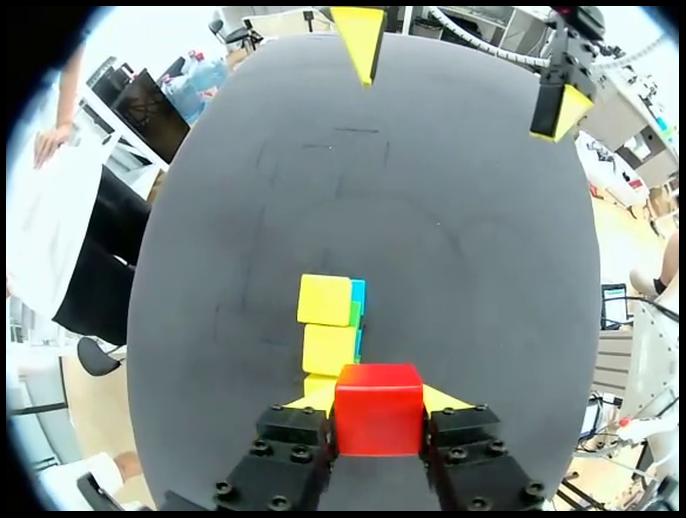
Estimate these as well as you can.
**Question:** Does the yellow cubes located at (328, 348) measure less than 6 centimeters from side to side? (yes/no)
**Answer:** yes

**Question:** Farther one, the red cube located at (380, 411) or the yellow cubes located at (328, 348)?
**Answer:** the yellow cubes

